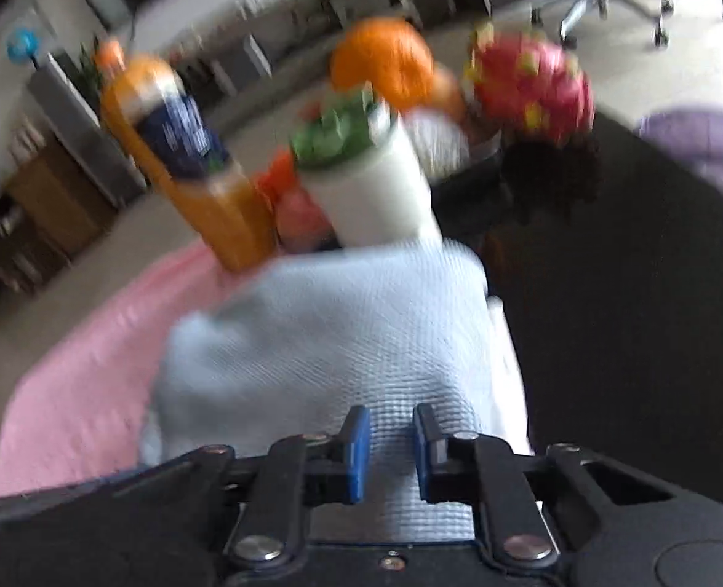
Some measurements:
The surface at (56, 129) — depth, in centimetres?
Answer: 189.1 cm.
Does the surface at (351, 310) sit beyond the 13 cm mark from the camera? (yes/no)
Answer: Yes.
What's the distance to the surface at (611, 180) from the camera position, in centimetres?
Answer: 35.7 cm.
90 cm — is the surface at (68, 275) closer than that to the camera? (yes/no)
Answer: No.
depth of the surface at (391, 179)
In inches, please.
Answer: 12.2 in.
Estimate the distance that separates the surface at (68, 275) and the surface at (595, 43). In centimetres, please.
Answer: 271.1 cm.
